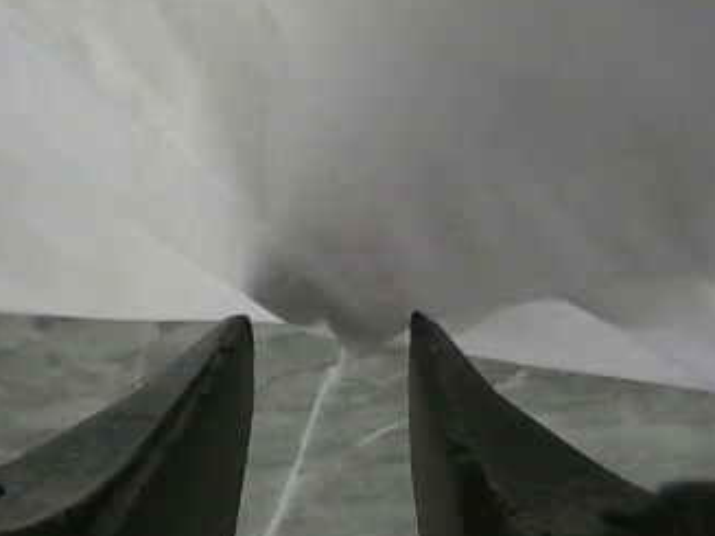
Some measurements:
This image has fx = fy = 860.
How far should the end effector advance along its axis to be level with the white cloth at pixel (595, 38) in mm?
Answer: 27 millimetres
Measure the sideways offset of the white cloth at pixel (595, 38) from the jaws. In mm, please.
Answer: 42 millimetres to the right
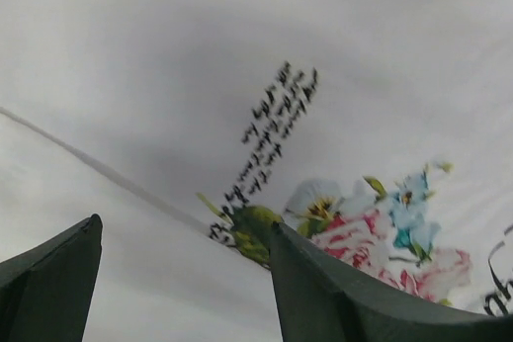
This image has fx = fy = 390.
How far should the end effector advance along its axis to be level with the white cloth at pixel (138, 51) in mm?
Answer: 82 millimetres
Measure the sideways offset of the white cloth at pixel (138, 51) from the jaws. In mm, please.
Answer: 24 millimetres to the left
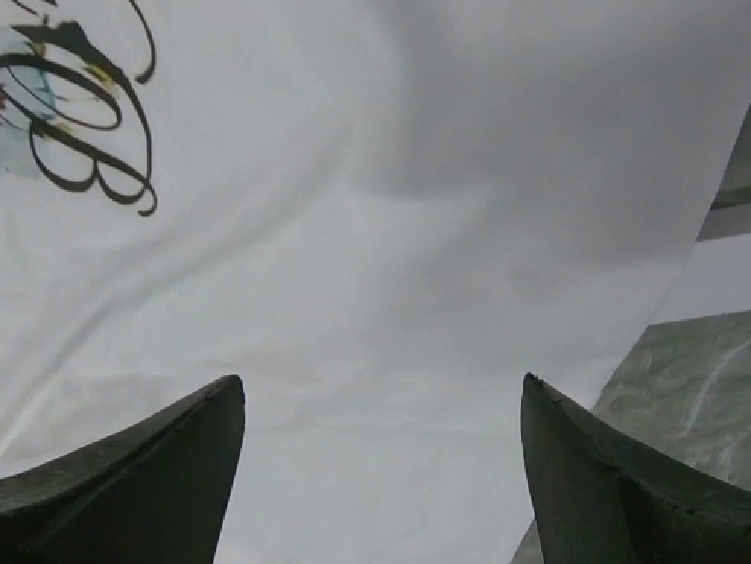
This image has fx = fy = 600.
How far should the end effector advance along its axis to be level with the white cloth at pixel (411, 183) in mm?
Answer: 78 millimetres
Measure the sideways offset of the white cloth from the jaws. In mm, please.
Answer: 8 millimetres to the right
